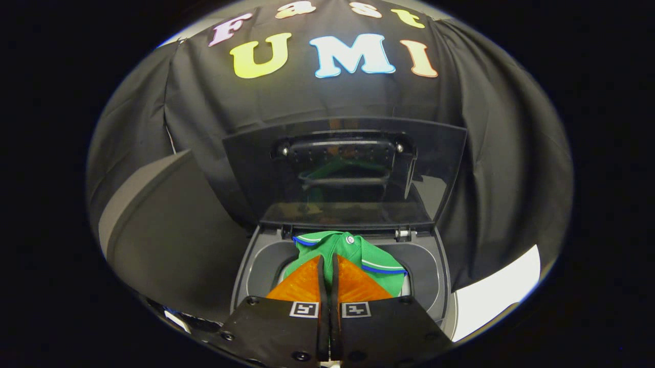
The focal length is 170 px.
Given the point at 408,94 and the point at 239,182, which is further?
the point at 408,94

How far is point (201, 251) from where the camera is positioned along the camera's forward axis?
0.223 metres

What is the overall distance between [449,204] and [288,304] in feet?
3.538

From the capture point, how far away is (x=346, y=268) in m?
0.114

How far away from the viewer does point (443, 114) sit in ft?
2.048

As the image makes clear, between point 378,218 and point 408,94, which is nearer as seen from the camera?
point 378,218

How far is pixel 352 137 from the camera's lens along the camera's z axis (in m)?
0.198

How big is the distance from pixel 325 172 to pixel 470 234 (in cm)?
89.2

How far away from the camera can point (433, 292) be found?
0.588ft

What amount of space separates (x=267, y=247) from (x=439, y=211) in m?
0.348

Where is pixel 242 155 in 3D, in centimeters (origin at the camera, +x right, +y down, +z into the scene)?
(-13.7, -6.3, 22.7)

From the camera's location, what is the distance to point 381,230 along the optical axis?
0.307 metres

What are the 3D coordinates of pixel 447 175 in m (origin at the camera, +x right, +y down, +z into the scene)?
(0.187, -0.029, 0.224)

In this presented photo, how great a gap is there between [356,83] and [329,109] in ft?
0.624

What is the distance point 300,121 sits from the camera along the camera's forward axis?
19.0 centimetres

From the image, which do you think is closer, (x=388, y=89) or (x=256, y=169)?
(x=256, y=169)

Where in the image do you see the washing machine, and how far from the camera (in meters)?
[256, 271], 0.268 meters

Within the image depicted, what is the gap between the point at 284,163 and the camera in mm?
233
